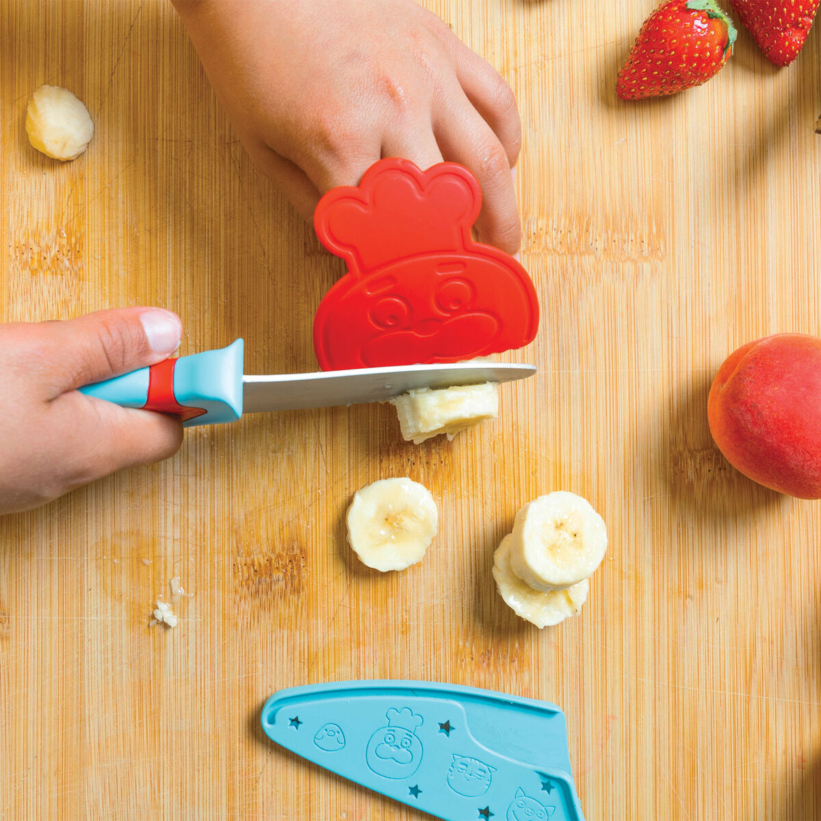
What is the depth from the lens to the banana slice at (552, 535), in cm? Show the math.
Edges: (558, 491), (558, 590)
Actual size across the line of sight: about 3.3 cm
Apparent size = 590 - 491 = 99 px
Focal length: about 1680 px
Distance = focal length * actual size / apparent size = 1680 * 3.3 / 99 = 56.0 cm
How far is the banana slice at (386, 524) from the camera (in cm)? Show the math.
Edges: (392, 477), (392, 570)
Actual size across the line of sight: about 3.1 cm
Apparent size = 570 - 477 = 93 px
Distance = focal length * actual size / apparent size = 1680 * 3.1 / 93 = 56.0 cm
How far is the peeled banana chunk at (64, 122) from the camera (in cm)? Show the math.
Edges: (59, 87), (59, 159)
Actual size across the line of sight: about 2.4 cm
Apparent size = 159 - 87 = 72 px
Distance = focal length * actual size / apparent size = 1680 * 2.4 / 72 = 56.0 cm
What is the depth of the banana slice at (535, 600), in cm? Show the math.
Edges: (493, 559), (581, 609)
Actual size across the line of sight: about 3.5 cm
Apparent size = sqrt((581 - 493)^2 + (609 - 559)^2) = 101 px
Distance = focal length * actual size / apparent size = 1680 * 3.5 / 101 = 58.2 cm
